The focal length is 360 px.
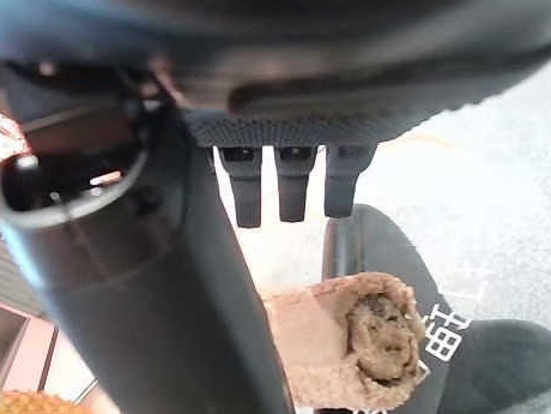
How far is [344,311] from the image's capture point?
16.0cm

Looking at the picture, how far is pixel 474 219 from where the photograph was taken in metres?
0.662

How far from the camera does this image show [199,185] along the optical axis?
0.066 meters

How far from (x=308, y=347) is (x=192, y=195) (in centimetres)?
11.4

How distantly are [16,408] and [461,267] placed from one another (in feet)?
2.122

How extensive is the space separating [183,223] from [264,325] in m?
0.039

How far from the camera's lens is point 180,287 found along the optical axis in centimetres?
6.4

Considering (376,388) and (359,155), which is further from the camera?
(376,388)

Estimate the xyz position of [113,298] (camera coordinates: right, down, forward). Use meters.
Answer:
(-0.028, 0.016, 0.060)

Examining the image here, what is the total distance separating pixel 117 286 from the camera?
59 mm

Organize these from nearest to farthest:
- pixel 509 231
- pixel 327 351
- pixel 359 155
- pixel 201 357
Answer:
pixel 201 357
pixel 359 155
pixel 327 351
pixel 509 231

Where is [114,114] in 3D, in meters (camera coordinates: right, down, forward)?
(-0.025, -0.014, 0.058)

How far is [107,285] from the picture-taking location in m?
0.059

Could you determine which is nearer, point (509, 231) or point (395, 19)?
point (395, 19)

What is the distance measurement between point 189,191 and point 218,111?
0.048 feet

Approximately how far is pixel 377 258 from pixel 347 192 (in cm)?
17.3

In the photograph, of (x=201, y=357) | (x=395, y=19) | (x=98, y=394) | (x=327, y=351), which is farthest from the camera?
(x=98, y=394)

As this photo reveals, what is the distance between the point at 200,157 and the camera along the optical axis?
0.069 m

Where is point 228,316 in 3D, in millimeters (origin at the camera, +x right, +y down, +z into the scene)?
(-10, 23, 73)

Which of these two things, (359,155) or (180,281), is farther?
(359,155)

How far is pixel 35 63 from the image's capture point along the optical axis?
52mm

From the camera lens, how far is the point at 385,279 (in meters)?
0.168

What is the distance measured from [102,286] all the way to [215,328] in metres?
0.024
